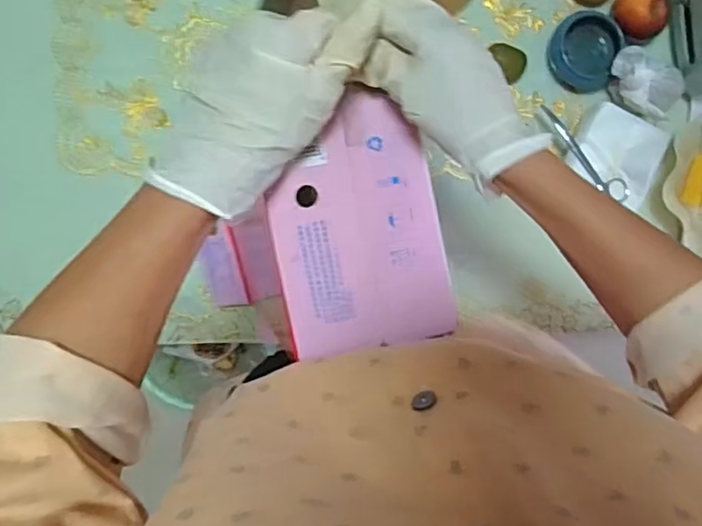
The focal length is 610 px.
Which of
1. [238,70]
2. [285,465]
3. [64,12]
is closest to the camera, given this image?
[285,465]

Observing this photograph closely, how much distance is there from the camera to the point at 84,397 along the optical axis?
0.302 m

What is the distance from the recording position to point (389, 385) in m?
0.314

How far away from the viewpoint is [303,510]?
0.802ft

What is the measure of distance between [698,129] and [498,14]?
0.951 feet

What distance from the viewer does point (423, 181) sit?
0.421 meters

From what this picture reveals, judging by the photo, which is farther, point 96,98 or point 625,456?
point 96,98

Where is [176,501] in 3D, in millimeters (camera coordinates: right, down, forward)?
(-65, 92, 257)

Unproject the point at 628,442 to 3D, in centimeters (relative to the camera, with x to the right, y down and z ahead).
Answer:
(11.5, 7.4, 24.2)

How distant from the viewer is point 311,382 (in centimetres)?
32.5

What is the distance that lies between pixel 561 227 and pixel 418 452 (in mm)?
160

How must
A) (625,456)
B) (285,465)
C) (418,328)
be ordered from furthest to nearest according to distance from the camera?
(418,328) > (285,465) > (625,456)

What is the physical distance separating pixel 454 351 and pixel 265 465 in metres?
0.106

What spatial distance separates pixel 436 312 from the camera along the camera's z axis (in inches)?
16.66

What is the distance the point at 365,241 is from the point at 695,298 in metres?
0.204

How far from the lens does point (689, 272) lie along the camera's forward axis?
0.314m

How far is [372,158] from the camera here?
1.328 feet

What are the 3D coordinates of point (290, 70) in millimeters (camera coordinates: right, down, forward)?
(-30, -103, 330)

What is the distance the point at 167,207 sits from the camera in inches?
13.19

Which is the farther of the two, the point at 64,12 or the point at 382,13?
the point at 64,12

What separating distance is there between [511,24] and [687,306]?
55.7 cm

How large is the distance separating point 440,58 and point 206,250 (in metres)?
0.469

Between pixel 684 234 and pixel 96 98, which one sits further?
pixel 96 98
